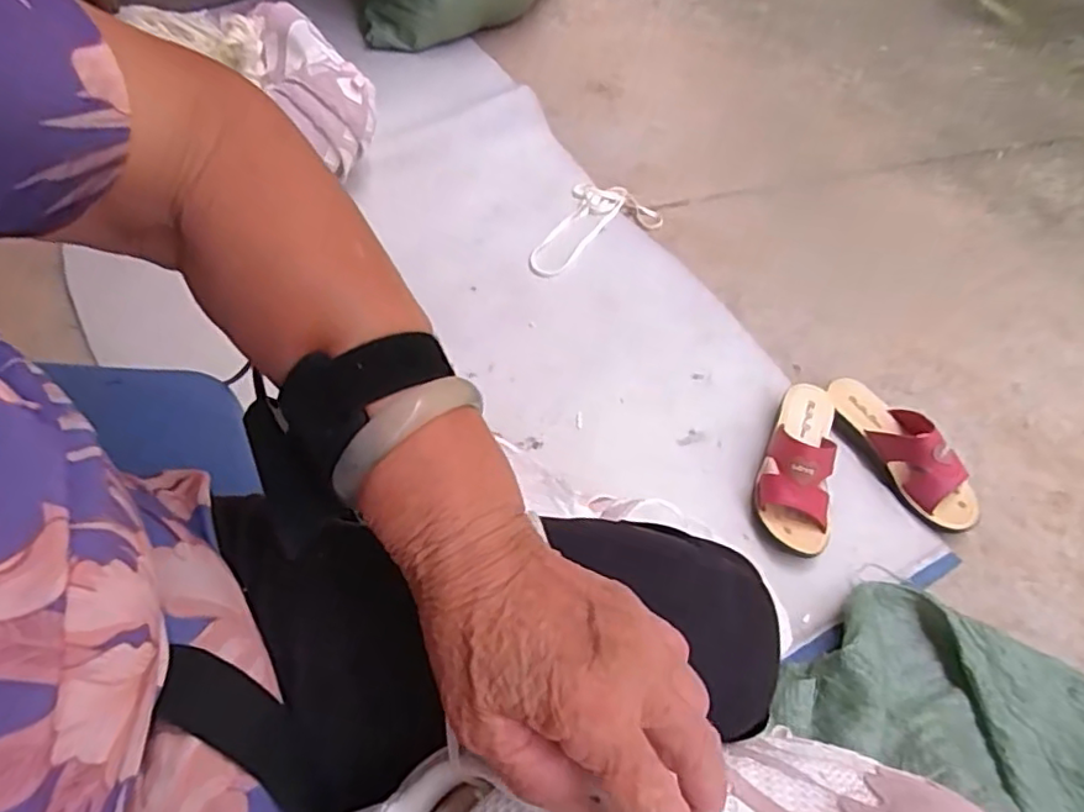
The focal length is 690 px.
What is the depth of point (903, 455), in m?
0.82
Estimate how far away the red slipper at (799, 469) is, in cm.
83.0
